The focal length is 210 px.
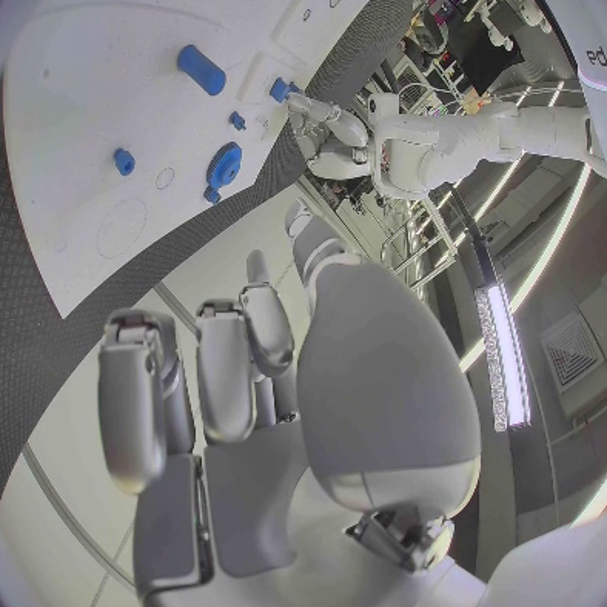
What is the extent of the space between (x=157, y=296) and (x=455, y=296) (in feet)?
10.990

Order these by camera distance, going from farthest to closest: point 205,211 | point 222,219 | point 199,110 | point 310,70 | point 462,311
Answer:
point 462,311
point 222,219
point 205,211
point 310,70
point 199,110

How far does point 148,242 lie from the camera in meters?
0.232

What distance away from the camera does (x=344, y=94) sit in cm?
46.7

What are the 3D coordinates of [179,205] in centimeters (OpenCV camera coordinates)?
(-17.2, -10.7, 24.7)

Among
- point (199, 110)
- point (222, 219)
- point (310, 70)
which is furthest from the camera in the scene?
point (222, 219)

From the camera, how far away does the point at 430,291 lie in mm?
2799

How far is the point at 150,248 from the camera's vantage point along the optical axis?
0.816 feet

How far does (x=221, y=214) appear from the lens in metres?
0.406

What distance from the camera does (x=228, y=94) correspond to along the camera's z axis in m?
0.176

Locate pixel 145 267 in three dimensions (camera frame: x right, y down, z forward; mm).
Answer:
(-242, -43, 265)

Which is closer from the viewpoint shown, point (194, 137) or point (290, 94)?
point (194, 137)

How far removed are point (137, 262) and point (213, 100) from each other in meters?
0.200

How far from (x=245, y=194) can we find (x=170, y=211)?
9.51 inches

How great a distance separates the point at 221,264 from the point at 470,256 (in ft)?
10.531

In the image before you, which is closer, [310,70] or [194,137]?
[194,137]

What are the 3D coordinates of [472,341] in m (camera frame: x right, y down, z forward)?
(2.091, 0.389, 2.067)

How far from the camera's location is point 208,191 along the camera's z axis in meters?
0.280

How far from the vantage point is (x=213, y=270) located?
107.1cm

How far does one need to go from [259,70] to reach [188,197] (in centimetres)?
16.5

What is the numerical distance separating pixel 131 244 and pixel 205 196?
0.416 feet

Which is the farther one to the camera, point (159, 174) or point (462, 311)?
point (462, 311)

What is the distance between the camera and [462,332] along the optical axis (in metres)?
2.249
